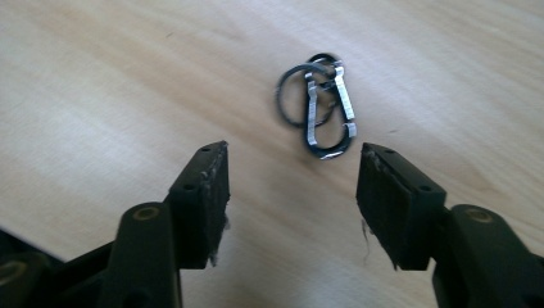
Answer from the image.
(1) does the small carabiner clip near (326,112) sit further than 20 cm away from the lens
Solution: no
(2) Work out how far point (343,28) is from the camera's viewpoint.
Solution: 13.3 cm
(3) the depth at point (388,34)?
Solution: 13.3 cm
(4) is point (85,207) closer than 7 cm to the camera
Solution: no
